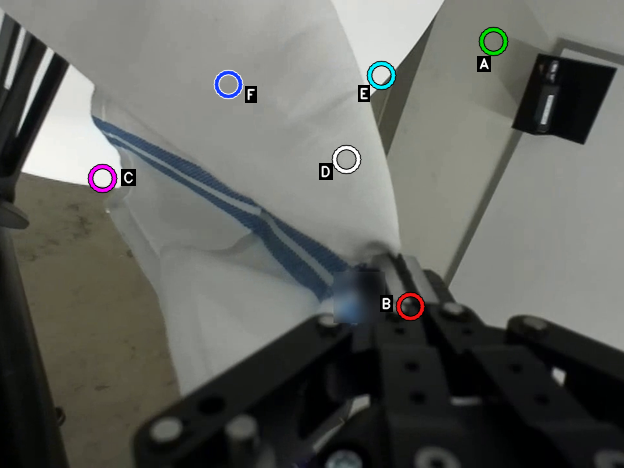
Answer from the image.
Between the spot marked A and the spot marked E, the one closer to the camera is the spot marked E.
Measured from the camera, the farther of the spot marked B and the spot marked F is the spot marked F.
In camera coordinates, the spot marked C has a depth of 0.593 meters.
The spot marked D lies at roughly 0.172 meters from the camera.
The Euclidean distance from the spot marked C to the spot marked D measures 0.504 meters.
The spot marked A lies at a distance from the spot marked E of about 0.826 meters.
